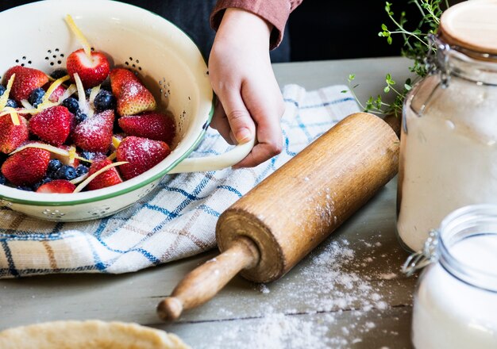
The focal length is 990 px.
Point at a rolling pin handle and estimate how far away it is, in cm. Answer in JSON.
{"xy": [209, 278], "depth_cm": 74.2}
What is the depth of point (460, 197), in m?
0.761
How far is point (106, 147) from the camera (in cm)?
90.1
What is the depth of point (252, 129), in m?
0.848
